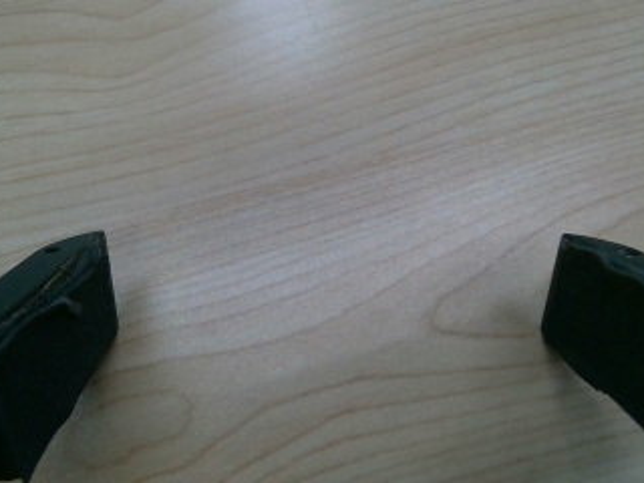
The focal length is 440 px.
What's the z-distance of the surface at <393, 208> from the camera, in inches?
4.3
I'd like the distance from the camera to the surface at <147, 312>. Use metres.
0.094
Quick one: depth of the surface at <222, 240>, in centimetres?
10.3
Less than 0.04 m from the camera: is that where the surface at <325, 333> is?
No.
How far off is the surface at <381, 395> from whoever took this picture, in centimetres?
9.1
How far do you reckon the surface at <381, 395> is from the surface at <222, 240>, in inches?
1.9
